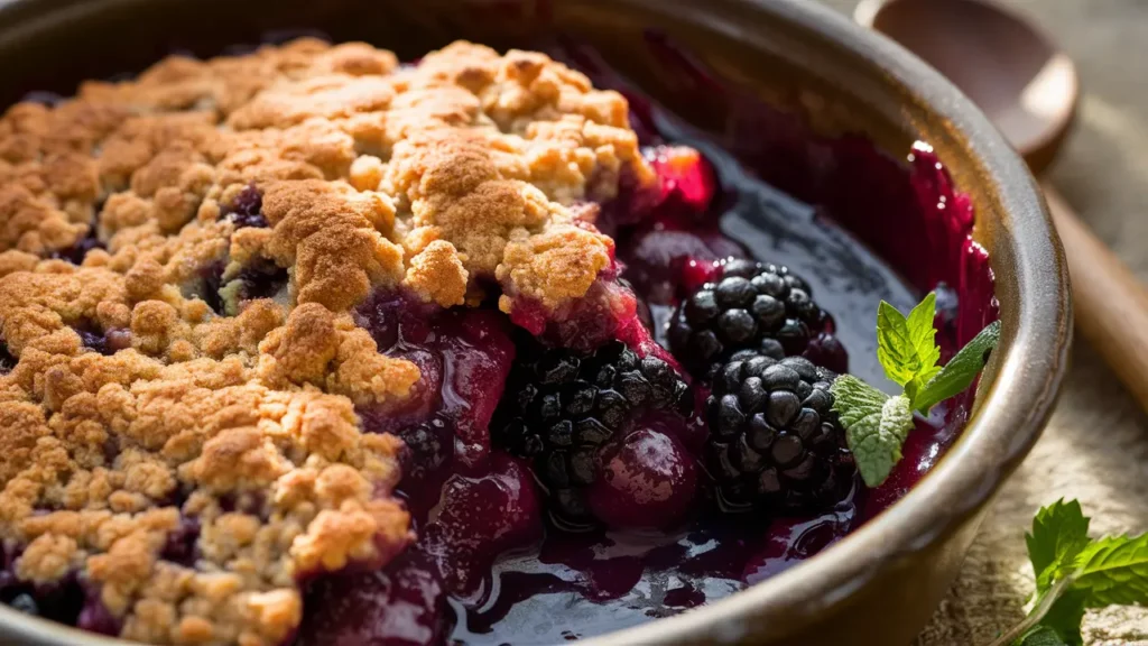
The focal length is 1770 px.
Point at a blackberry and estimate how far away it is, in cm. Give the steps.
Location: (581, 414)
Opposite edges: (517, 455), (659, 359)
Span in pixels = sqrt((659 - 517)^2 + (455 - 359)^2) = 171 px
Physical span: about 2.5 cm
Distance = focal length * physical span / span in pixels = 1770 * 2.5 / 171 = 25.9 cm
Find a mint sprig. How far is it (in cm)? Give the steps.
Location: (915, 379)
Opposite edges: (853, 455), (996, 322)
Span in pixels = sqrt((996 - 853)^2 + (455 - 322)^2) = 195 px
Physical span: about 2.9 cm
Distance = focal length * physical span / span in pixels = 1770 * 2.9 / 195 = 26.3 cm
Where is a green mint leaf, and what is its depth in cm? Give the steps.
Location: (871, 425)
Opposite edges: (851, 375), (888, 476)
Span in pixels = sqrt((888 - 851)^2 + (476 - 375)^2) = 108 px
Physical span: about 1.6 cm
Distance = focal length * physical span / span in pixels = 1770 * 1.6 / 108 = 26.2 cm
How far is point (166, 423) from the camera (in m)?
0.25
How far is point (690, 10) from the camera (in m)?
0.33
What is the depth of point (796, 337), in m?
0.28
